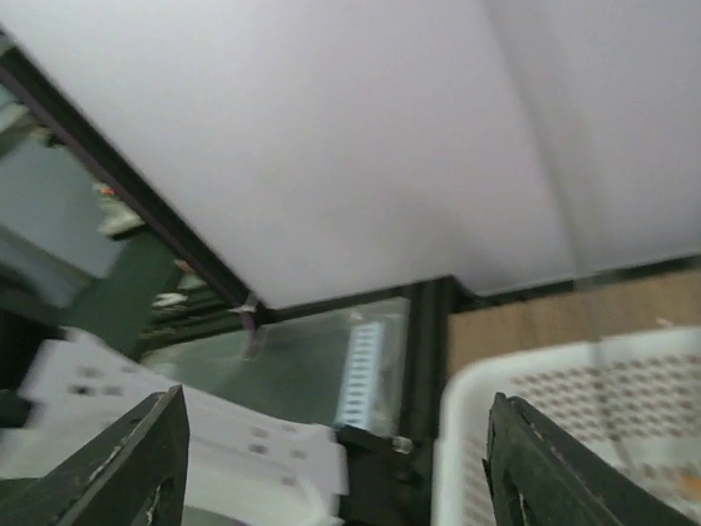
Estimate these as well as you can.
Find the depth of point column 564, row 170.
47.7 centimetres.
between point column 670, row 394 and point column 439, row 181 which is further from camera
Point column 439, row 181.
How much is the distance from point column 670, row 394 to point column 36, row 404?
39.4 centimetres.
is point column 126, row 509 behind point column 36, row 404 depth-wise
No.
